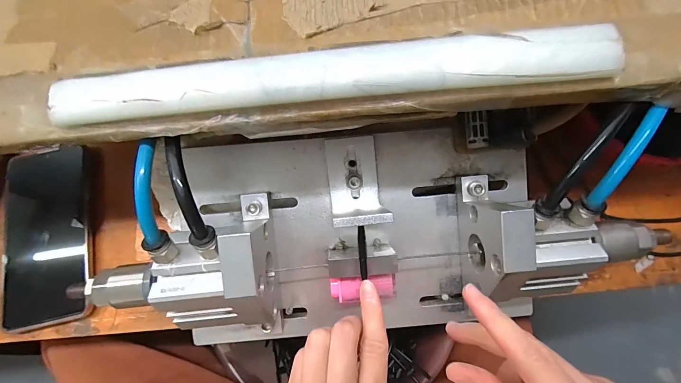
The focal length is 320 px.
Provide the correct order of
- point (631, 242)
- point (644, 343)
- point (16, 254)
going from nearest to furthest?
point (631, 242) → point (16, 254) → point (644, 343)

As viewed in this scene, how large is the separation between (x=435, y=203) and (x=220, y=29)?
19.1 cm

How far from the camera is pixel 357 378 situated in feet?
0.622

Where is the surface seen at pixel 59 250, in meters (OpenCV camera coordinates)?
(-0.276, 0.058, 0.310)

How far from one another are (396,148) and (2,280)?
1.193 feet

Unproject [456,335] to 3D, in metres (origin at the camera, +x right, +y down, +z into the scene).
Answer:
(0.076, 0.093, 0.205)

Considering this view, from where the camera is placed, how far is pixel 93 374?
1.119ft

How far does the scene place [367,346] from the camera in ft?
0.653

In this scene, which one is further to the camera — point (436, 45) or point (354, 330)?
point (354, 330)

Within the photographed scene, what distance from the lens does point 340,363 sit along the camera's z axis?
0.609 feet

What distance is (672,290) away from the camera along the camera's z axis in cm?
93.8

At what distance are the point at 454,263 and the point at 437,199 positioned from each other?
5.3cm

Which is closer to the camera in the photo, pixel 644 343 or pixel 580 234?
pixel 580 234

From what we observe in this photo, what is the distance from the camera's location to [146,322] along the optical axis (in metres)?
0.282

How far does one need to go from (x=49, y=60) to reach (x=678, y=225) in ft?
1.658

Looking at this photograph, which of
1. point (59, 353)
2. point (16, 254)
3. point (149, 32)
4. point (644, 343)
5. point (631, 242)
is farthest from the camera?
point (644, 343)

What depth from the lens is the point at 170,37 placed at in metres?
0.185

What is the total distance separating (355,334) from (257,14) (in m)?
0.202

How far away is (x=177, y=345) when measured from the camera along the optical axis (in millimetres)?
382

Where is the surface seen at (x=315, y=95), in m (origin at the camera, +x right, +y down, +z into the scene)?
(-0.013, -0.049, 0.160)

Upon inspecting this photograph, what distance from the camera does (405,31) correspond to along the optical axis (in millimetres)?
177

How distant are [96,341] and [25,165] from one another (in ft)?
0.651

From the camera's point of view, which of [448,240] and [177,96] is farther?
[448,240]
